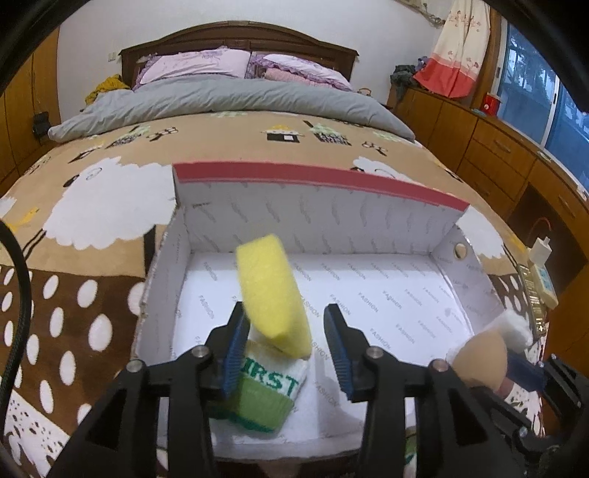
The white box at x=368, y=235 — depth? Answer: about 20.7 centimetres
Say whether the yellow sponge at x=274, y=291 sits closer to the lens than pixel x=450, y=156 does. Answer: yep
Say the depth of pixel x=302, y=395. Answer: about 12.6 centimetres
Estimate the distance from the camera to pixel x=450, y=302. Answer: about 19.1 centimetres
What's the camera's distance to pixel x=237, y=238? Answer: about 19.4 centimetres
